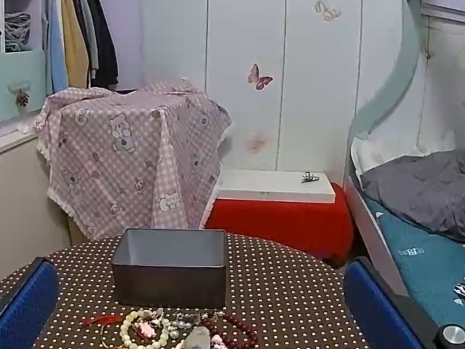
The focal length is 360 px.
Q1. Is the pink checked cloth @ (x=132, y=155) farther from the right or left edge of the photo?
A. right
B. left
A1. A.

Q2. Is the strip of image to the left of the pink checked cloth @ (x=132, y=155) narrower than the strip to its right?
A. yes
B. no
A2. A.

